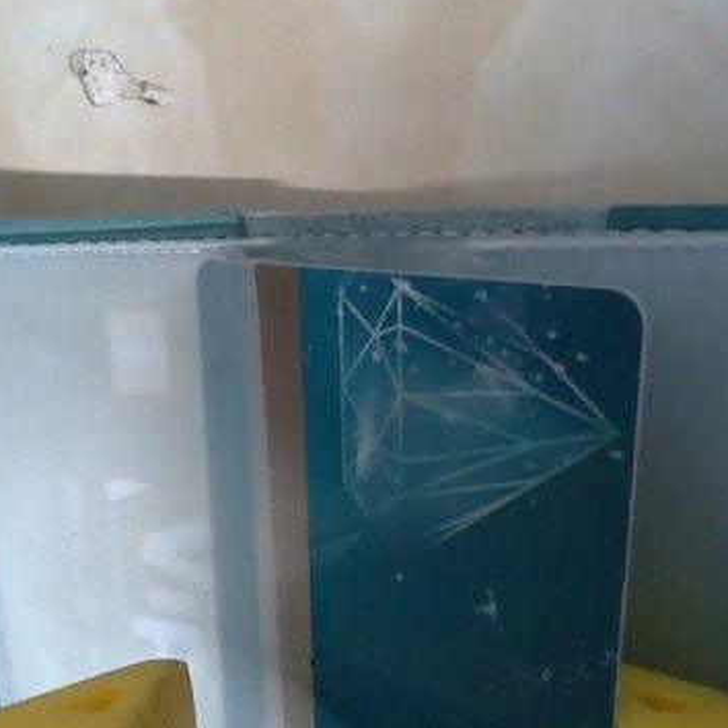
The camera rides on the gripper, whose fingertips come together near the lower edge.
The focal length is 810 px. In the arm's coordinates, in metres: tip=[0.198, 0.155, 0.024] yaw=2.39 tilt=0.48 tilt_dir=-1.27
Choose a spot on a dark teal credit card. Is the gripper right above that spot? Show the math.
Dark teal credit card: pixel (480, 570)
Spot straight below the gripper: (380, 699)
Gap right in the picture ≈ 0.013 m
Gap up in the picture ≈ 0.021 m
Picture right, in the arm's axes = (cos(yaw), sin(yaw)) = (cos(2.39), sin(2.39)) = (-0.731, 0.683)
Picture up, in the arm's axes = (-sin(yaw), cos(yaw)) = (-0.683, -0.731)
Move = gap right × picture right + gap up × picture up = 0.013 × (-0.731, 0.683) + 0.021 × (-0.683, -0.731) = (-0.024, -0.006) m
New position = tip + move = (0.198, 0.155) + (-0.024, -0.006) = (0.174, 0.149) m
Distance to move = √((-0.024)² + (-0.006)²) = 0.025 m
Lined up (within 0.02 m)? 0.025 ≥ 0.02, so no
